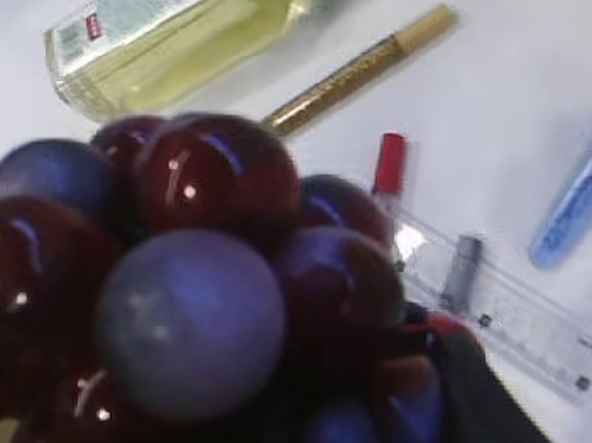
(1) Tell me the distance from the viewpoint to the spot at pixel (587, 4). A rough figure will do.
Solution: 0.41 m
(2) Compute the norm of the vector from the spot at pixel (76, 360) to the spot at pixel (171, 281). A rough figure will do.
Solution: 0.02 m
(3) Using depth, how far is the spot at pixel (587, 4) from the spot at pixel (109, 421)? A rough figure will do.
Solution: 0.38 m
(4) Along the viewing direction, how far away is the spot at pixel (171, 281)? A rough figure will do.
Solution: 0.09 m
(5) Straight-line distance, the spot at pixel (518, 284) to the spot at pixel (132, 327)? A rough figure will do.
Solution: 0.33 m
